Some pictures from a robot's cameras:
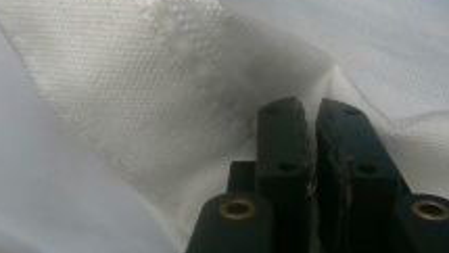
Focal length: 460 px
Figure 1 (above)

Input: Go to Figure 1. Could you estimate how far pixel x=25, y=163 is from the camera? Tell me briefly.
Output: About 131 mm from the camera.
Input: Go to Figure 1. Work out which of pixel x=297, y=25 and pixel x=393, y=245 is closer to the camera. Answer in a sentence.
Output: It's pixel x=393, y=245.
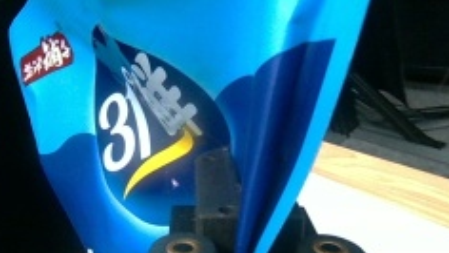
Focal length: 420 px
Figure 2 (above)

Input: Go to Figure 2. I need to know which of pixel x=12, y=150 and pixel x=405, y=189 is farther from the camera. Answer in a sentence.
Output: Pixel x=12, y=150 sits farther back.
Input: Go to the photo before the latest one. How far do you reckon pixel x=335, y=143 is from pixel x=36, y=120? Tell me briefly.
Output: Approximately 94 mm.
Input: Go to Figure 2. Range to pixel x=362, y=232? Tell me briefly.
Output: About 437 mm.
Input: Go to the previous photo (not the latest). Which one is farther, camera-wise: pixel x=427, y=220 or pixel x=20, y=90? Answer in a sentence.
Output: It would be pixel x=20, y=90.
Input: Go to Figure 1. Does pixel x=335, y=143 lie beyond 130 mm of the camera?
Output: no
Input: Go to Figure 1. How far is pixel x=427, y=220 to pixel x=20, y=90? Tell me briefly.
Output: Looks like 126 mm.
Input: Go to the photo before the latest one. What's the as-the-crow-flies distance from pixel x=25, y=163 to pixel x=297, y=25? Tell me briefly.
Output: Straight line: 92 mm.
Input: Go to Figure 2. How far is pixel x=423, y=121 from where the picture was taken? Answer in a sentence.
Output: It's about 1578 mm away.
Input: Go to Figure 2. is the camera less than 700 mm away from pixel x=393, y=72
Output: no
